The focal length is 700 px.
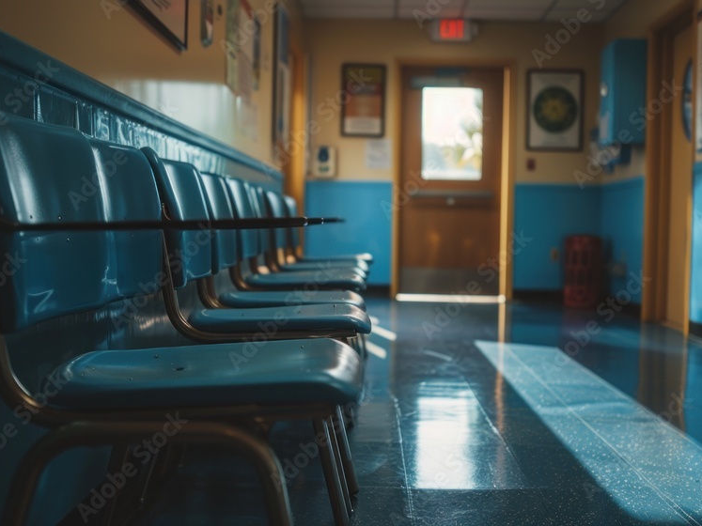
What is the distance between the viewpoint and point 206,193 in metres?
2.05

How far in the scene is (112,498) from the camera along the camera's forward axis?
1.45m

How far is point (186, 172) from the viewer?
6.40ft

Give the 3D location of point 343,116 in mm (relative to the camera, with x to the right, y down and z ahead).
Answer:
(-70, -1386, 6626)

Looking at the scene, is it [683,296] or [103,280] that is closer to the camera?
[103,280]

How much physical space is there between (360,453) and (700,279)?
314 centimetres

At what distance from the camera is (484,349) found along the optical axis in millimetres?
3819

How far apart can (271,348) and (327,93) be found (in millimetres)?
5672

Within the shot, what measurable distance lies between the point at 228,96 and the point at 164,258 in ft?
6.94

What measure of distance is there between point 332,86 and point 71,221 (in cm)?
576

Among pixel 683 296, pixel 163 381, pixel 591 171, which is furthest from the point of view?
pixel 591 171

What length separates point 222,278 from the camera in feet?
9.94

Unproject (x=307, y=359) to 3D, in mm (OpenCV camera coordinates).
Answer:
(-68, 152, 1102)

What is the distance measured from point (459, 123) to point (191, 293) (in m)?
4.79

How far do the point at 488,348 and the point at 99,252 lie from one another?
2.98 meters

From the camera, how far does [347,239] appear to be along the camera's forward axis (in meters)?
6.72

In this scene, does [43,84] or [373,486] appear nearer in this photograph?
[43,84]

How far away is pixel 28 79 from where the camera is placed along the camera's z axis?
1.36 m

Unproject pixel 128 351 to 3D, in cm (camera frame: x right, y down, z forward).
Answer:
(-40, 16, 127)

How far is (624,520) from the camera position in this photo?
5.04 ft

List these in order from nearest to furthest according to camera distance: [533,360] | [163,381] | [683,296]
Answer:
[163,381]
[533,360]
[683,296]

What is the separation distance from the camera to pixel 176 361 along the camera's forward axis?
3.86ft

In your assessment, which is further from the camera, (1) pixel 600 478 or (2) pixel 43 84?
(1) pixel 600 478
